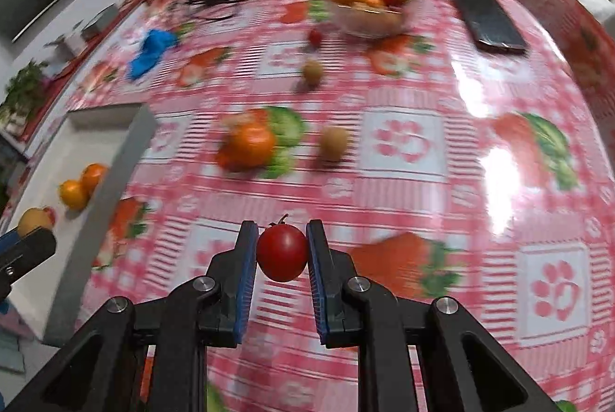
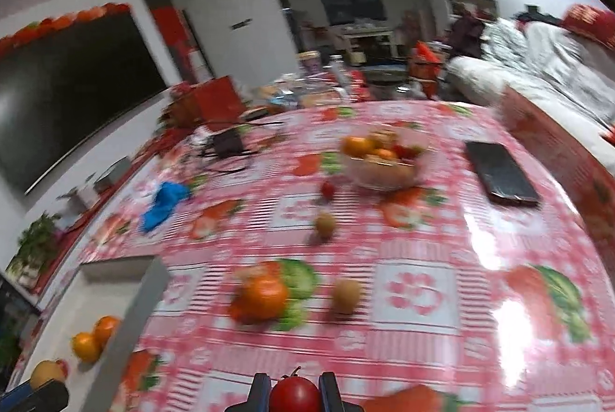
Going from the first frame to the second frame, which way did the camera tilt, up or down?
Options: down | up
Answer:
up
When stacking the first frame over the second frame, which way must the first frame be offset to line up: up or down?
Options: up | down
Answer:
down
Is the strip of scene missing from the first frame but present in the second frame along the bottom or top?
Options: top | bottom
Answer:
top
